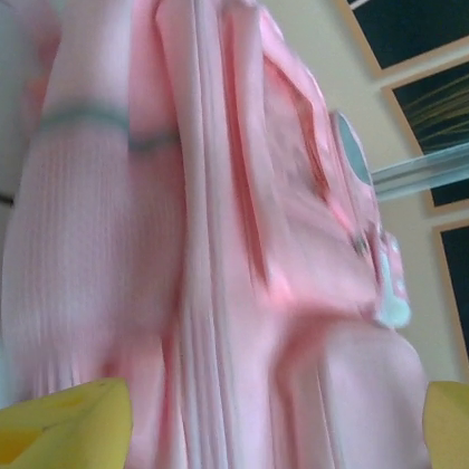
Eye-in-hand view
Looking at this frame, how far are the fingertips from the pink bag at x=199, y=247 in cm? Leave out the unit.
7.0

